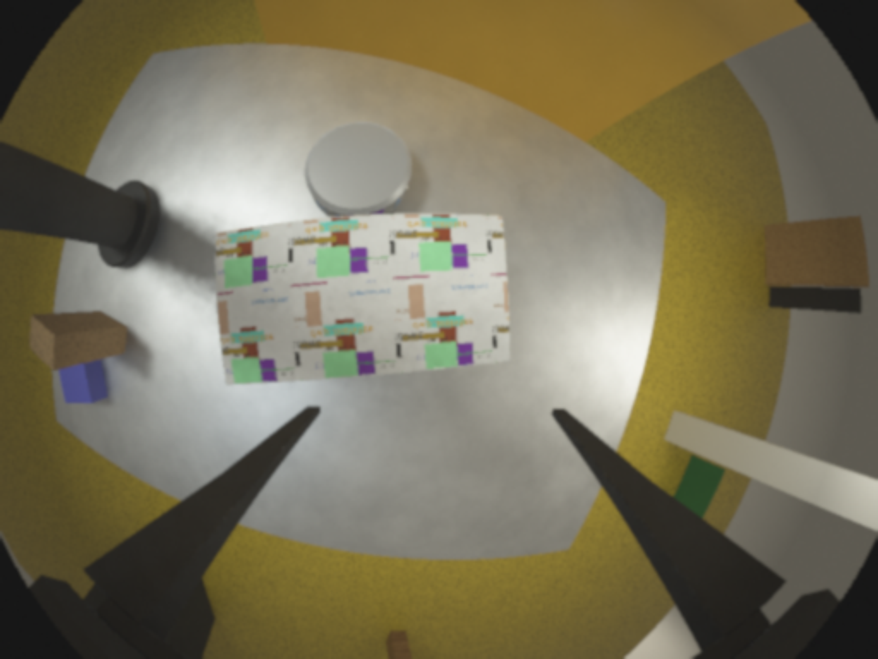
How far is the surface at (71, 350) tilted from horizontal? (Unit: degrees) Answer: 90
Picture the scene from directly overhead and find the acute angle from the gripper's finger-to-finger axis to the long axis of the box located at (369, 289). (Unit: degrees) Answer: 4
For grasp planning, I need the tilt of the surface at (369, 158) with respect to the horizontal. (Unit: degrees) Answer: 0
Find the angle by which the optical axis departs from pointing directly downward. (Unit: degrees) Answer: 14
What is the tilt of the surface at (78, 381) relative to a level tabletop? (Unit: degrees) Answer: 1
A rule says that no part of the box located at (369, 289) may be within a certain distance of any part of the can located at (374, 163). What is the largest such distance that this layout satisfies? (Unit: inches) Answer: 0.8
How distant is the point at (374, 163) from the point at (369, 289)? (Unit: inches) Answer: 4.7
